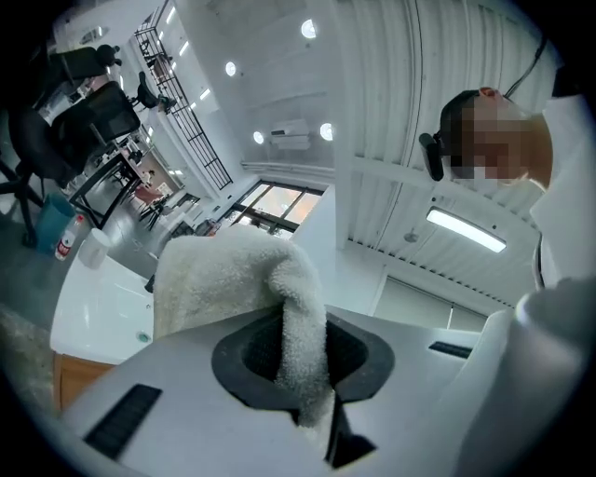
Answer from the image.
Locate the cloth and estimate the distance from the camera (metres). (x=232, y=280), 0.08 metres
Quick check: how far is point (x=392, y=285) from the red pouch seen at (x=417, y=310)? I don't see the red pouch anywhere in the frame.
